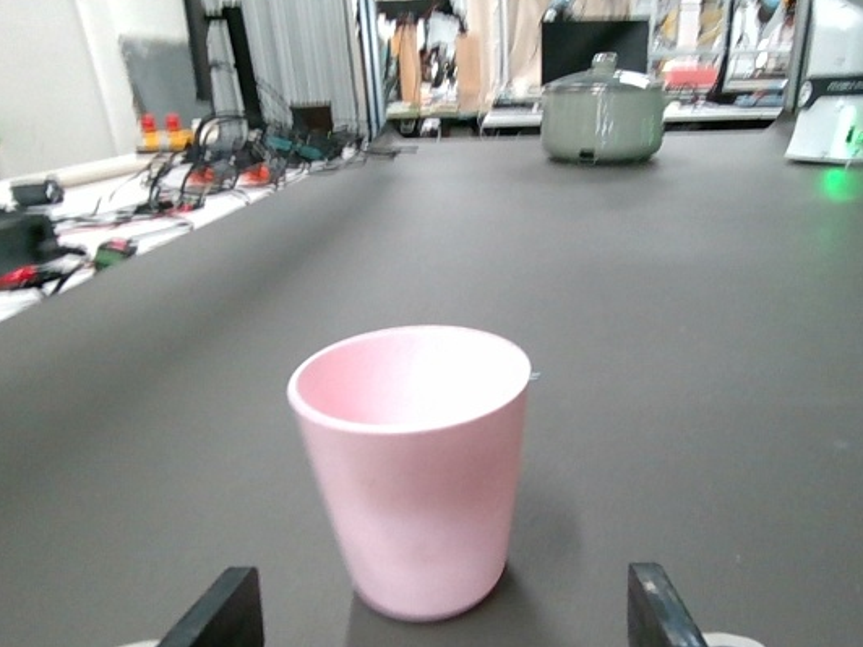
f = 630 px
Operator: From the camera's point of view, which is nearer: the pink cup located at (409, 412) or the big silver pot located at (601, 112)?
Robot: The pink cup
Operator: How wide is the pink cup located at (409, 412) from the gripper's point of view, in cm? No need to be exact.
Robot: 6 cm
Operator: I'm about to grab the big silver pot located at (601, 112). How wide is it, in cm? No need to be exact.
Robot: 23 cm
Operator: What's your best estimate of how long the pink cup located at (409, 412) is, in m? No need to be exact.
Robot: 0.10 m
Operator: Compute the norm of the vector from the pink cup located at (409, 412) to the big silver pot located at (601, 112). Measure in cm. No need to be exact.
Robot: 109 cm
